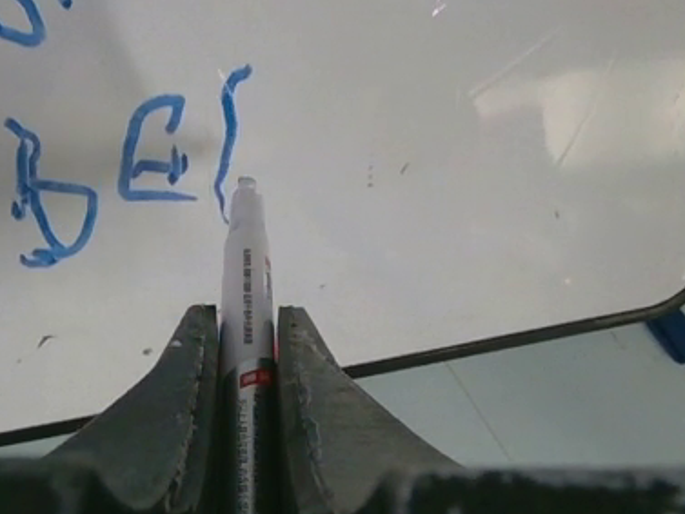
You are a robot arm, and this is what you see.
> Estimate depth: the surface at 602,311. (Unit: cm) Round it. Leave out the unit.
28
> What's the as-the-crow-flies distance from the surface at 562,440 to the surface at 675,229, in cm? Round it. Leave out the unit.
10
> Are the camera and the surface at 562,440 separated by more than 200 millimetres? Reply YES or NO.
YES
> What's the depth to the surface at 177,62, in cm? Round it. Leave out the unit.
21
